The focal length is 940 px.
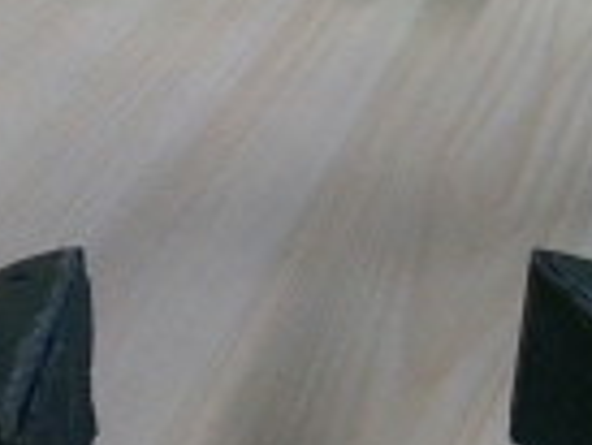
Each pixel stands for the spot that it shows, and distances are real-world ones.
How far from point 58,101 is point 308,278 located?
0.07 metres

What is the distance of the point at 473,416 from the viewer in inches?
7.00

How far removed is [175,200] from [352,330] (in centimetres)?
4.6

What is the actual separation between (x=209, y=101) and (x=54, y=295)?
130mm

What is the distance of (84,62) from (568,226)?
11.6cm

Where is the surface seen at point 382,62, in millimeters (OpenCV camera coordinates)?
(21, -40, 239)

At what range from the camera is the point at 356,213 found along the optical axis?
20.4 centimetres

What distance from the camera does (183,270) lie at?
18.4cm

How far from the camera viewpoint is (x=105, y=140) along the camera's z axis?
201 millimetres

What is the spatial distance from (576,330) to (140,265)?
10.6 centimetres

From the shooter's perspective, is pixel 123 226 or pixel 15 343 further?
pixel 123 226

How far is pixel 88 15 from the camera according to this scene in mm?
225

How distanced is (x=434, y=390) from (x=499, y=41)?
0.11 metres

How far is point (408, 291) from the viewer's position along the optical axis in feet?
0.64

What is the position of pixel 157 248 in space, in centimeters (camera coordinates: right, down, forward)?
(-2.8, 0.5, 18.6)

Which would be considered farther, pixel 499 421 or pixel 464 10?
pixel 464 10

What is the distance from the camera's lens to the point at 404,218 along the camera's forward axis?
206 millimetres

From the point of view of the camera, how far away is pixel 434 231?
206 millimetres

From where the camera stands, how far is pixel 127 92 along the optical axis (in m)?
0.21

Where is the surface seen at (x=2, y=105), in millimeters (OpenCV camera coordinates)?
(-64, -25, 200)

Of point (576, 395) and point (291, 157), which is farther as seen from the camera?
point (291, 157)

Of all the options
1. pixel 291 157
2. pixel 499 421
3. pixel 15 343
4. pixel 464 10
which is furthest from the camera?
pixel 464 10

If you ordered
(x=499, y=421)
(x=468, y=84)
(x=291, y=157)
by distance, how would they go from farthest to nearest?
(x=468, y=84), (x=291, y=157), (x=499, y=421)
